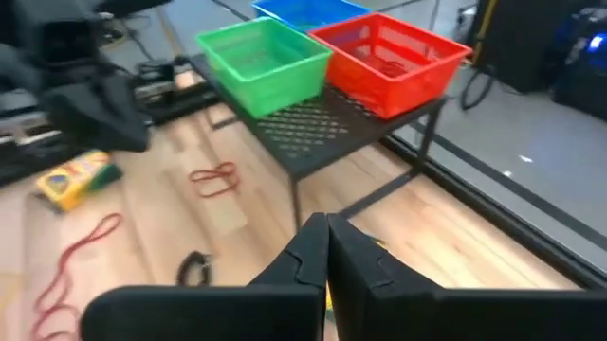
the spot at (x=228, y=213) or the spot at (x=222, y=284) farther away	the spot at (x=228, y=213)
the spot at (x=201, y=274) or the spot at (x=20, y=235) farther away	the spot at (x=20, y=235)
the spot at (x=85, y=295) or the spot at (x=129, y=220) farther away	the spot at (x=129, y=220)
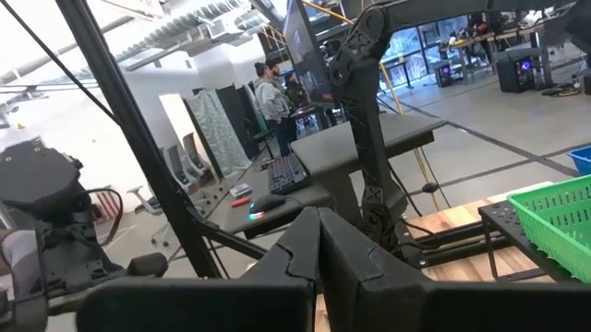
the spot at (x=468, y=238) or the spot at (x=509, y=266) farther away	the spot at (x=468, y=238)
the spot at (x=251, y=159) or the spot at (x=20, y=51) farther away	the spot at (x=251, y=159)
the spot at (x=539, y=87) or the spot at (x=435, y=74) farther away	the spot at (x=435, y=74)
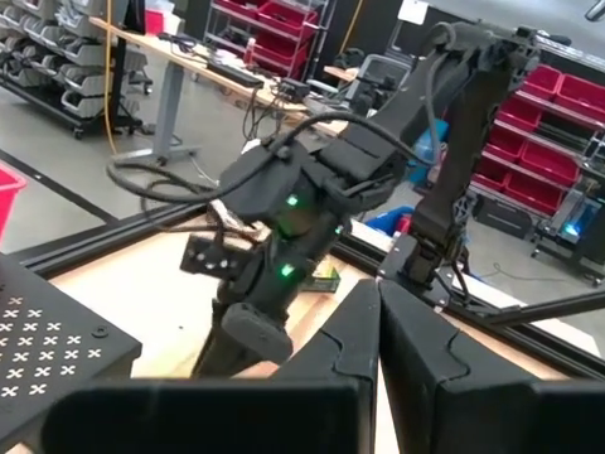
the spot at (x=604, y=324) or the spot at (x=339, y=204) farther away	the spot at (x=604, y=324)
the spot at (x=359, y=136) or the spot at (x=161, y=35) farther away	the spot at (x=161, y=35)
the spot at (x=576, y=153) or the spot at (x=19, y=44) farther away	the spot at (x=576, y=153)
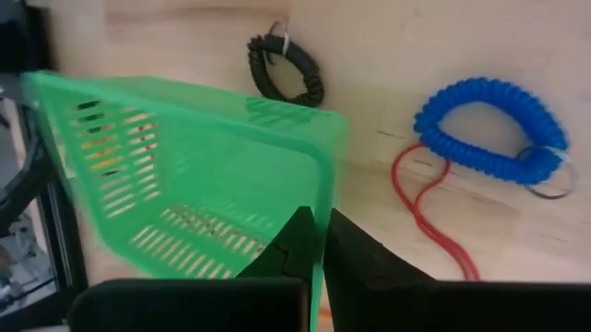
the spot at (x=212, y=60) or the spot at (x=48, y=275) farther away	the spot at (x=48, y=275)
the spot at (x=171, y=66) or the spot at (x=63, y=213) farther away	the spot at (x=63, y=213)
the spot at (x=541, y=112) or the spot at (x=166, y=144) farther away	the spot at (x=166, y=144)
